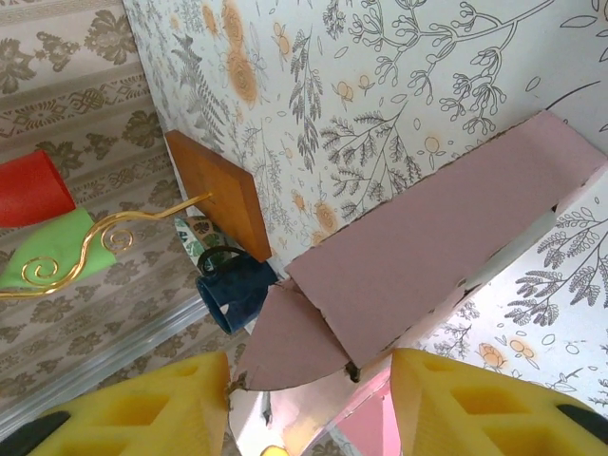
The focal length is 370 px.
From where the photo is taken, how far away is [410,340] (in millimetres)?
100

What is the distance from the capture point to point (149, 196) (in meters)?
0.68

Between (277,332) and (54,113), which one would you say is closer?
(277,332)

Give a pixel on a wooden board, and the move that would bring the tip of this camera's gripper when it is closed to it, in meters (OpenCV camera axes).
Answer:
[219, 189], offset (-0.108, -0.082, 0.361)

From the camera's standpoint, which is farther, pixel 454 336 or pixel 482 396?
pixel 454 336

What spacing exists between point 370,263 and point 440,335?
0.21m

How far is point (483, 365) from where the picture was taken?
0.25m

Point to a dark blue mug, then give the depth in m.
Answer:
(233, 292), 0.465 m

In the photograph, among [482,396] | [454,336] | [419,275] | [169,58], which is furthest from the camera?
[169,58]

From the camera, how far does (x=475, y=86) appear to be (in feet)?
0.54

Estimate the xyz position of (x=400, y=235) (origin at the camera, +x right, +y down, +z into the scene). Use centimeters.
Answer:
(2.5, 0.2, 10.1)

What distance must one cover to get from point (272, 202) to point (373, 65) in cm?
21.6

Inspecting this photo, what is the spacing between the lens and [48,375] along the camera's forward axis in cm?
77.7

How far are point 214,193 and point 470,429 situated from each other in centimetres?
45.2

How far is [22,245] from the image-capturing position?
0.42m

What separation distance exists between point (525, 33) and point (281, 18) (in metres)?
0.16

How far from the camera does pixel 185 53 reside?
0.39 meters

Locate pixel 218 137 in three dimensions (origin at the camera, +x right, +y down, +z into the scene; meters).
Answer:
(-0.101, -0.104, 0.427)

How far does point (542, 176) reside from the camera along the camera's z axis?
12.5cm
